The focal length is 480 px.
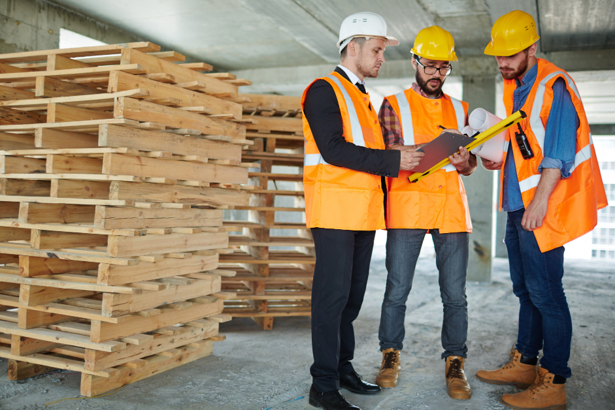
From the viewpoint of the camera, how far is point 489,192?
9106mm

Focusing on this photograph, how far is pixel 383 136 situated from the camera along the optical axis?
3370 mm

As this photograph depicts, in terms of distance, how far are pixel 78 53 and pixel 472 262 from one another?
768cm

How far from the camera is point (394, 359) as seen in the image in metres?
3.45

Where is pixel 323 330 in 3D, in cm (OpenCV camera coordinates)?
(10, 75, 288)

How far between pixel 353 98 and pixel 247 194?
158cm

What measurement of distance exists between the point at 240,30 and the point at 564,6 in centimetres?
517

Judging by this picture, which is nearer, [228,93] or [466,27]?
[228,93]

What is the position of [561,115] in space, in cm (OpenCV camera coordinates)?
(152, -53, 287)

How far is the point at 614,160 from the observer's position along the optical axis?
14.9 meters

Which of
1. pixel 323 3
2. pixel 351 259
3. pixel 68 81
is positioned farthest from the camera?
pixel 323 3

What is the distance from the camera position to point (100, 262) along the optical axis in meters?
3.08

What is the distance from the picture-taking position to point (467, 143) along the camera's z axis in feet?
10.1

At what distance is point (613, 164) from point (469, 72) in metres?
8.77

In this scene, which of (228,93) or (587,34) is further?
(587,34)

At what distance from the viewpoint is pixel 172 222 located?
3.51 metres

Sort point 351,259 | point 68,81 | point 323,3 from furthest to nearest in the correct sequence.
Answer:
point 323,3
point 68,81
point 351,259

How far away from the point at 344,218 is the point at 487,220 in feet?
23.0

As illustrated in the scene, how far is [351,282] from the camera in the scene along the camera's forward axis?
3114 mm

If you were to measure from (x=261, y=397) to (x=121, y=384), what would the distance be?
0.95 m

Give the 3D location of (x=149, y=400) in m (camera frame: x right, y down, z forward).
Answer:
(-0.99, 1.23, 3.01)

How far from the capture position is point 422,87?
3.38 meters
